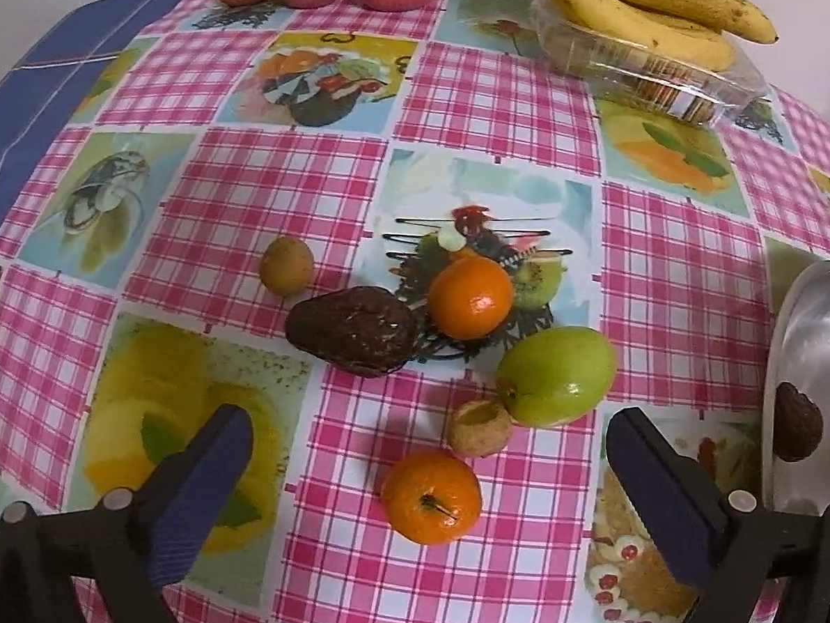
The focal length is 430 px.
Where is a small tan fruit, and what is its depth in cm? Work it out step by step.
Location: (478, 426)
Edge pixels: (447, 441), (510, 416)
Size in the image = sqrt((510 - 447)^2 + (441 - 416)^2) = 68 px
Actual size ≈ 2.6 cm
Distance from the camera = focal length * actual size / size in the image = 430 * 2.6 / 68 = 16.4 cm
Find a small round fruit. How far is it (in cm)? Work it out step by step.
Location: (285, 266)
Edge pixels: (276, 295), (299, 239)
Size in the image = sqrt((299 - 276)^2 + (295 - 239)^2) = 61 px
Actual size ≈ 2.7 cm
Distance from the camera = focal length * actual size / size in the image = 430 * 2.7 / 61 = 19.0 cm
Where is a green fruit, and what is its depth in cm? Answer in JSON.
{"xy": [558, 375], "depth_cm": 14.9}
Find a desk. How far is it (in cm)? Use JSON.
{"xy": [250, 196], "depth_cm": 21.8}
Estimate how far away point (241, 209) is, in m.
0.214
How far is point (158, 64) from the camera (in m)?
0.273
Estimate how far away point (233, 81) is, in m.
0.259
